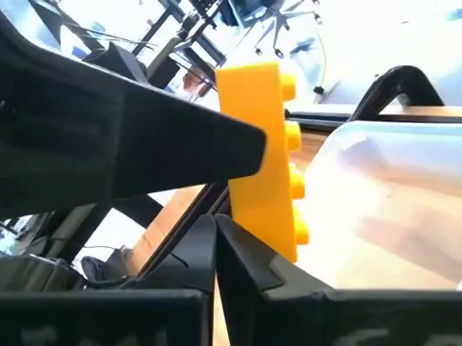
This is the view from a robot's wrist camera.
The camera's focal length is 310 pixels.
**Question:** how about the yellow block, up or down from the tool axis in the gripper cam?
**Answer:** Up.

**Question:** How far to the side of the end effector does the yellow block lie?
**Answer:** Right: 1.0 cm.

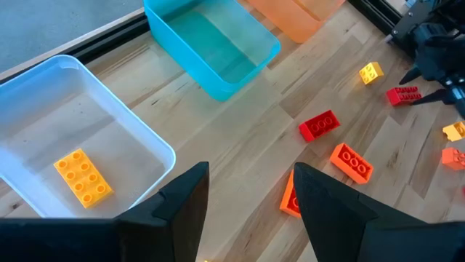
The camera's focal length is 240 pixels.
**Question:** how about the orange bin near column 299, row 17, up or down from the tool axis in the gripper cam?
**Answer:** Up.

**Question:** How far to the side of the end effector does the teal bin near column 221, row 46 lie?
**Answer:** Left: 3.3 cm.

